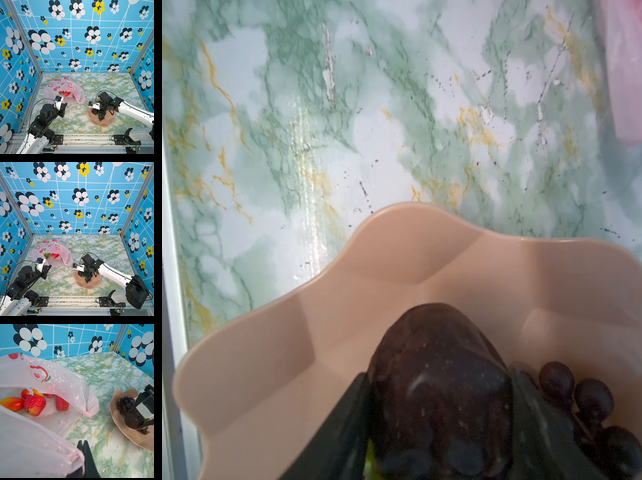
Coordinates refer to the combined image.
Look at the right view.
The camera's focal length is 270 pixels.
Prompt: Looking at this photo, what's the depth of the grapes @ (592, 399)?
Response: The grapes @ (592, 399) sits about 13.8 cm away.

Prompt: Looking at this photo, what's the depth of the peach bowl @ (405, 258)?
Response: The peach bowl @ (405, 258) sits about 12.6 cm away.

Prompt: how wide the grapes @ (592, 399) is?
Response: roughly 1.8 cm

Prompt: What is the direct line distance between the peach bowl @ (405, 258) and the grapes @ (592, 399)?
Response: Around 11.8 cm, point to point.

